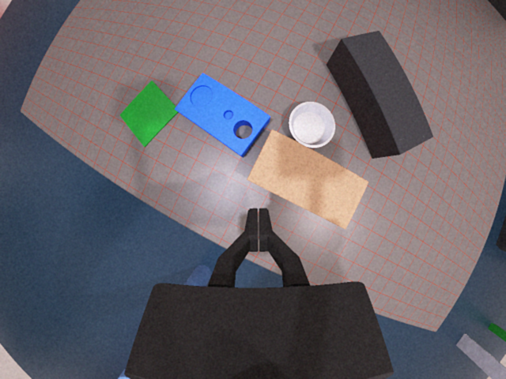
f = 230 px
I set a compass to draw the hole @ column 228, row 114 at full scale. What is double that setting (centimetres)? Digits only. 1.3
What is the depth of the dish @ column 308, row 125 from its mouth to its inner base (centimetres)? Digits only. 2.0
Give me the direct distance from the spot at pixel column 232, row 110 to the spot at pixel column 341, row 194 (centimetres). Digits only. 17.3
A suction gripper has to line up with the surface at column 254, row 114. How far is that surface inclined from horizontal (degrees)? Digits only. 0
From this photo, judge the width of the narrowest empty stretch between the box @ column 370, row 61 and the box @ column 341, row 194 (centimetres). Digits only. 4.6
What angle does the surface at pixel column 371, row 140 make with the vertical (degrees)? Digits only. 0
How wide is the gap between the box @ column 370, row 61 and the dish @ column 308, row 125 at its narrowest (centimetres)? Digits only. 4.2
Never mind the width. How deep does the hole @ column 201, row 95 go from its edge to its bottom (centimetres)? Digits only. 0.4
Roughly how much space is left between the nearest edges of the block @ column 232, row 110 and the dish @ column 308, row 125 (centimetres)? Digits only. 2.5
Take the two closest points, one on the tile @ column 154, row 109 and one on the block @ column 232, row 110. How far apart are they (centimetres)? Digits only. 0.6
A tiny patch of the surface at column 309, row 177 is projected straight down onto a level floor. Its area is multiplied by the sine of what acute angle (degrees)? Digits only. 90
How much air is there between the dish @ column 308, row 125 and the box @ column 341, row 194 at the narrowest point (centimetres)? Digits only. 0.5
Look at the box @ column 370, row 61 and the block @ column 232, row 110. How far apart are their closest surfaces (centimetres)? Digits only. 12.1
